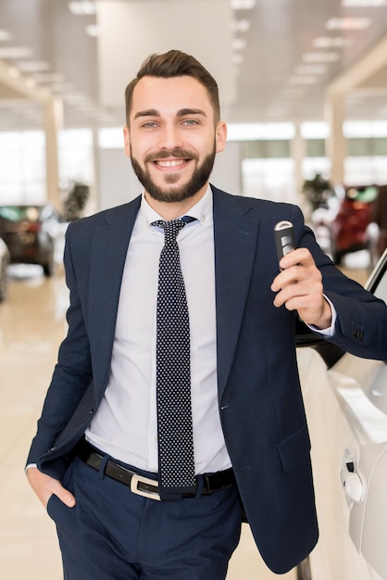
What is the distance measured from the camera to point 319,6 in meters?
14.6

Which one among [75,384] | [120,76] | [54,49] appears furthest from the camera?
[54,49]

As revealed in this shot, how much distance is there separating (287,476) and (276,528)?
103 millimetres

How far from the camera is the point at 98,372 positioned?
1729mm

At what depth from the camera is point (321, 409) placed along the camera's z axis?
7.09 feet

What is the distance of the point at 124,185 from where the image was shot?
13.9m

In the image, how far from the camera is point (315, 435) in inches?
88.0

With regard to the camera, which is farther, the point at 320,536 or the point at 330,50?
the point at 330,50

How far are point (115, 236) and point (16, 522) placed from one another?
2.53m

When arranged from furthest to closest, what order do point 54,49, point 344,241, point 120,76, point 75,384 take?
point 54,49 > point 344,241 > point 120,76 > point 75,384

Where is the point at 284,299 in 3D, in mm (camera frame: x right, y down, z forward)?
(151, 16, 1403)

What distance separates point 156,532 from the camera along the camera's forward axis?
1653 mm

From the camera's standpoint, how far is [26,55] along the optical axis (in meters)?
19.2

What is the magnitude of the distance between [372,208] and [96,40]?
7944 millimetres

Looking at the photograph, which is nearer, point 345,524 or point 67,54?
point 345,524

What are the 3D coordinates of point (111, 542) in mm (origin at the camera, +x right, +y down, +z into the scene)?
(-167, 513, 1719)

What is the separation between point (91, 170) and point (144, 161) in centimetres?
3952

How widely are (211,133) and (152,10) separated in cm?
1095

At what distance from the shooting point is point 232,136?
129 ft

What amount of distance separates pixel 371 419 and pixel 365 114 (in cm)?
3564

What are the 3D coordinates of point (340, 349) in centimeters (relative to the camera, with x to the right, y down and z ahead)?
(40, 16, 228)

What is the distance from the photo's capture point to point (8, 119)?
34812 mm

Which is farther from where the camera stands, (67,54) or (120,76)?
(67,54)
